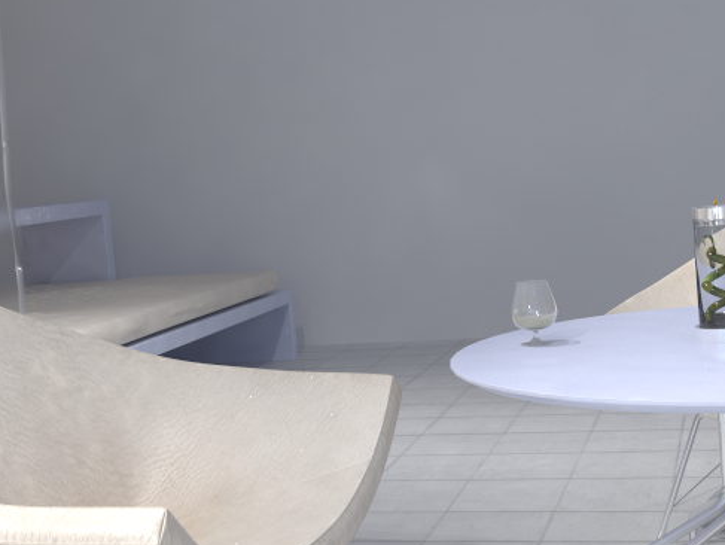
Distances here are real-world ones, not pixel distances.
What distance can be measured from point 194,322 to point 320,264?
139 centimetres

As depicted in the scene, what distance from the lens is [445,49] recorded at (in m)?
5.76

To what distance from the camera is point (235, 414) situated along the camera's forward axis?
7.27 feet

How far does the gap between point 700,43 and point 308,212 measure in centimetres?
185

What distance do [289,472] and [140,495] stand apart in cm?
25

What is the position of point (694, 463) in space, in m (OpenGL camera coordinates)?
(0.83, -0.48, -3.32)

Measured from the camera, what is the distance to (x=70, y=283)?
5719mm

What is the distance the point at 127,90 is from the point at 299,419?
428 cm

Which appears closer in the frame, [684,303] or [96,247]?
[684,303]

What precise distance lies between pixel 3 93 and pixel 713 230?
2286 mm

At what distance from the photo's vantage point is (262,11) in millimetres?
5965

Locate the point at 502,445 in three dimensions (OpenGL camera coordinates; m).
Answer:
(0.39, -0.48, -3.69)

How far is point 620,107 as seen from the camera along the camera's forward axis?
18.3ft

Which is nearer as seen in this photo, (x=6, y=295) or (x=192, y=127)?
(x=6, y=295)

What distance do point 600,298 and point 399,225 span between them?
3.07ft

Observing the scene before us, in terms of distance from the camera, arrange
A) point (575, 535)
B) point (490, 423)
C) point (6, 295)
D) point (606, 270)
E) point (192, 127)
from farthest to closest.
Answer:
point (192, 127) → point (606, 270) → point (490, 423) → point (6, 295) → point (575, 535)

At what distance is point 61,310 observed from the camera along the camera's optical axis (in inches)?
177

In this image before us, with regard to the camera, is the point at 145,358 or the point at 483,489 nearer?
the point at 145,358

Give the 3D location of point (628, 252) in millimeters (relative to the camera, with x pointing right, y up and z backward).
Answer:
(1132, 86, -5645)

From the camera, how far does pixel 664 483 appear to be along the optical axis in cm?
316

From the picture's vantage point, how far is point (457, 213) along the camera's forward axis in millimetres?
5823

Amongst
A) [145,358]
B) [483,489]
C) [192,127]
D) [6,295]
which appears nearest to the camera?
[145,358]

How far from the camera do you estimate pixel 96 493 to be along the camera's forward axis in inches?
82.5
